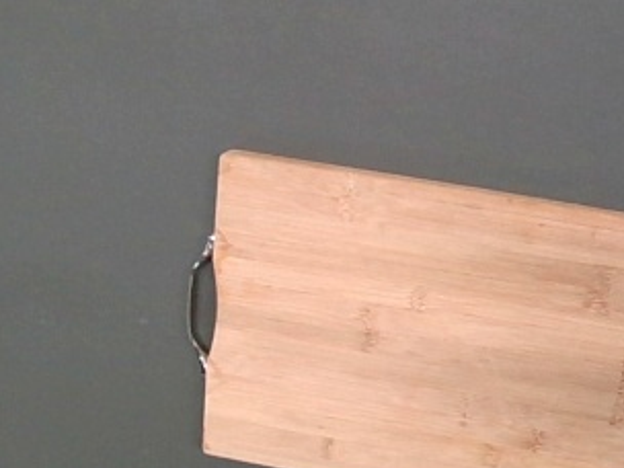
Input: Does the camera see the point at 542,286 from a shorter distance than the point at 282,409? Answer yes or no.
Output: yes
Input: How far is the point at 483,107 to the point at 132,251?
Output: Just about 27.9 centimeters.
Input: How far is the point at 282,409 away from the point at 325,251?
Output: About 13.1 centimeters apart.
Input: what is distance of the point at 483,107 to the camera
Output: Maybe 52.1 centimeters.
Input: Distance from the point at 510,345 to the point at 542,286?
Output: Around 5.0 centimeters, point to point.
